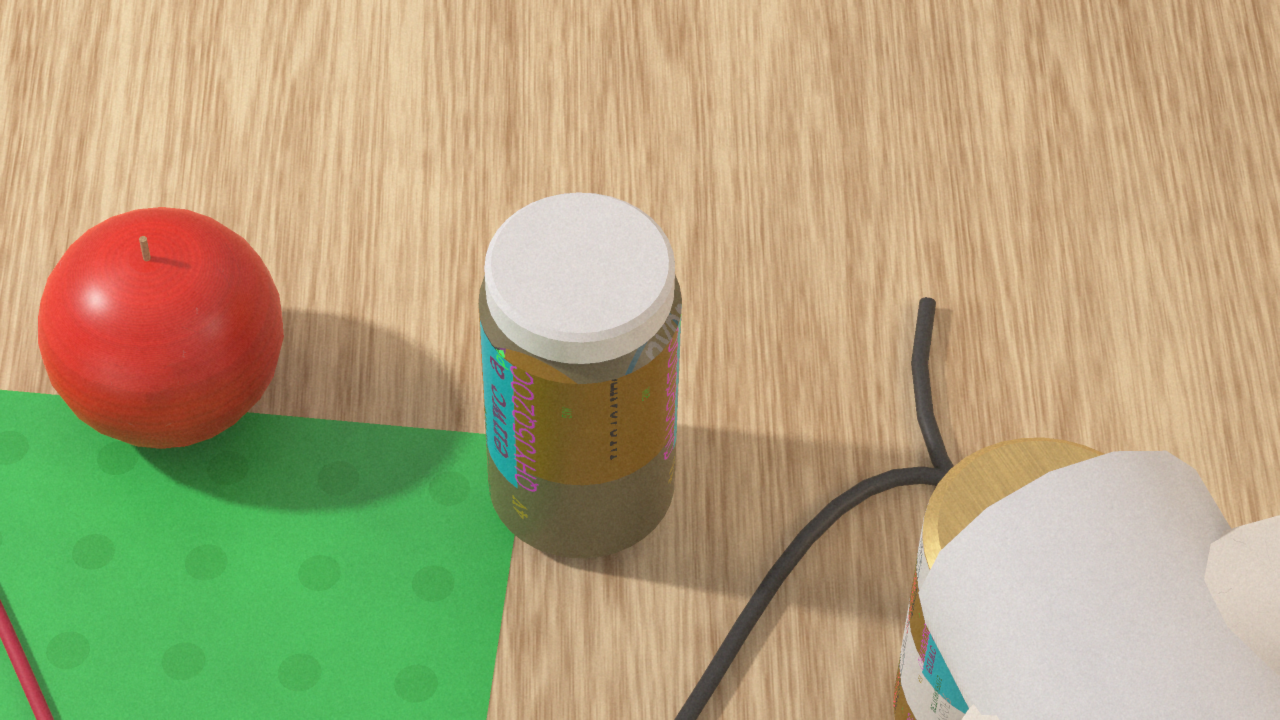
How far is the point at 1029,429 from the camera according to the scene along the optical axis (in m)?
0.980

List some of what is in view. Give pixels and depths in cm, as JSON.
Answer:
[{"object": "jar", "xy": [580, 373], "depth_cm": 85.8}]

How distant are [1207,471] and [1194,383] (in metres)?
0.038

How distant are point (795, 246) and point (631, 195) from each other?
0.212 feet

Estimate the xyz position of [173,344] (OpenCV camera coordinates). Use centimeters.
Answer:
(-15.3, -0.5, 91.6)

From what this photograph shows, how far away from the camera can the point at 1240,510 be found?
3.154 ft

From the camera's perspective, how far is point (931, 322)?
3.285 ft

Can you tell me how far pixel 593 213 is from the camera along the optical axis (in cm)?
87.3

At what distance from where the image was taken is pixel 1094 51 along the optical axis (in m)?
1.087

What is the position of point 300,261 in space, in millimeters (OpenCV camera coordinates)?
(-124, -36, 1021)

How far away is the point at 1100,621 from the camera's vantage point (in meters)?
0.567

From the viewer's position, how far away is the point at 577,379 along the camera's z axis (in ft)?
2.816

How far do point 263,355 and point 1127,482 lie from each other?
42.3 cm

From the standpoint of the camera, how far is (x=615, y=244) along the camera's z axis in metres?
0.866

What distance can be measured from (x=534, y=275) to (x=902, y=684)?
17.5 cm

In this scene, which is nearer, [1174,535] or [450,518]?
[1174,535]

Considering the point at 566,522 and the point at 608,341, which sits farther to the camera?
the point at 566,522

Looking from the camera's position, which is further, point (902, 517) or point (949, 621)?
point (902, 517)
